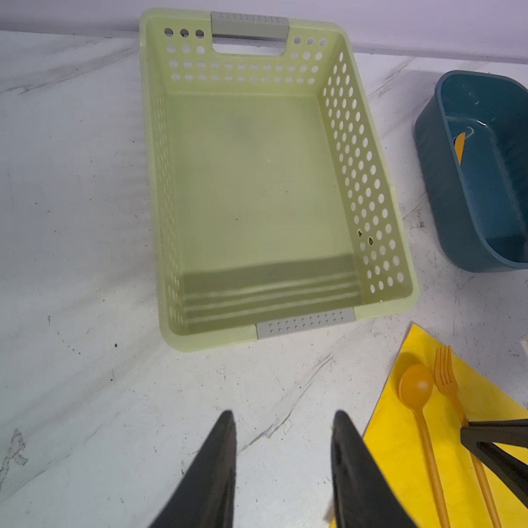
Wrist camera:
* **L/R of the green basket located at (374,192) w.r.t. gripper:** right
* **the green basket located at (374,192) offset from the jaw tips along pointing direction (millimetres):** 232
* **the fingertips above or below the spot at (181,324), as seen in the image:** below
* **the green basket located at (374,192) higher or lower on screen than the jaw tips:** higher
